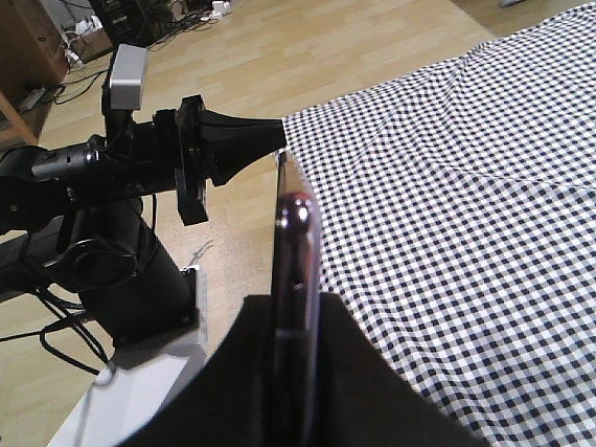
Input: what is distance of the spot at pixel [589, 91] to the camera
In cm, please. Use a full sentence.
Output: In this image, the depth of the spot at pixel [589, 91] is roughly 107.2 centimeters.
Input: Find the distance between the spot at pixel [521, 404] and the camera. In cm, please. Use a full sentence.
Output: The spot at pixel [521, 404] lies at roughly 63.1 centimeters from the camera.
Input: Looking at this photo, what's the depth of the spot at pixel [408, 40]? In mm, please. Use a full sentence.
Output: From the lens, the spot at pixel [408, 40] is about 2472 millimeters away.
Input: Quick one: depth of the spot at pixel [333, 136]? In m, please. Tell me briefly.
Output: The depth of the spot at pixel [333, 136] is 1.208 meters.
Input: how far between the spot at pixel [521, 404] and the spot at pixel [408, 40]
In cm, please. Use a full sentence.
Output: A straight line from the spot at pixel [521, 404] to the spot at pixel [408, 40] would be 216.0 centimeters long.
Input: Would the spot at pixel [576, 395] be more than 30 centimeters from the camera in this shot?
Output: yes
